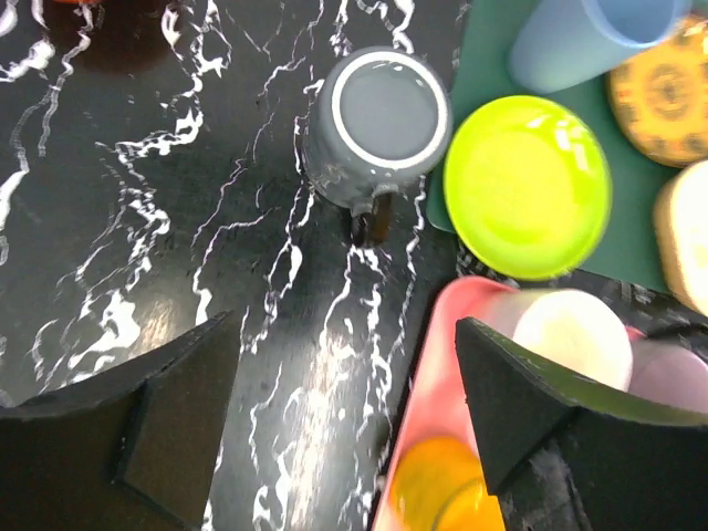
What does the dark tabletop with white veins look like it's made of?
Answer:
Black marble, or a marble-look surface
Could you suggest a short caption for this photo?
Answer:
Colourful dishes on a marbled tabletop
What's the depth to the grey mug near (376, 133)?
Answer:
I'd estimate 0.254 m.
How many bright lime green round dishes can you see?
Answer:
There is one lime green round dish.
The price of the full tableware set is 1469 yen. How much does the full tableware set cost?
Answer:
The full tableware set costs 1469 yen.
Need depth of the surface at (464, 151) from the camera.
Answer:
Looks like 0.342 m.
